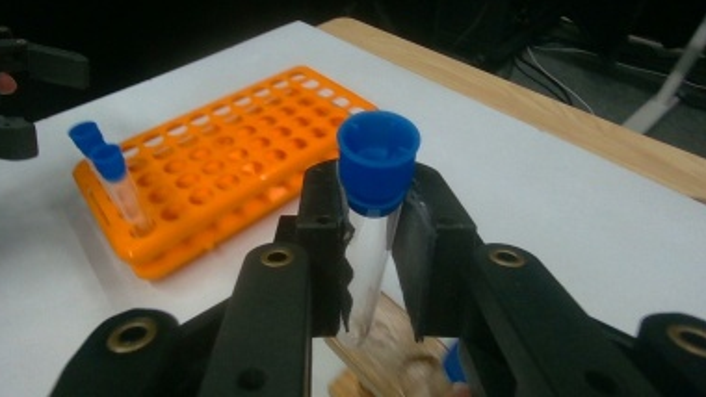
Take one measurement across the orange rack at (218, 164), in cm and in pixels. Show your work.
Actual size ≈ 23.8 cm
Edges: (102, 229), (355, 95)
Size in the image = √((355 − 102)² + (229 − 95)²) = 286 px
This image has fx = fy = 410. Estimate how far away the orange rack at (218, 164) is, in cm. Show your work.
Distance from the camera = focal length × actual size ÷ size in the image = 410 × 23.8 ÷ 286 = 34.1 cm
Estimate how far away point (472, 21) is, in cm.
147.1
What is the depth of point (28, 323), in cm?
28.1
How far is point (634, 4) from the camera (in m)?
1.34
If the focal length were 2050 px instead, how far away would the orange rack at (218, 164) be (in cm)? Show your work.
Distance from the camera = focal length × actual size ÷ size in the image = 2050 × 23.8 ÷ 286 = 170.6 cm
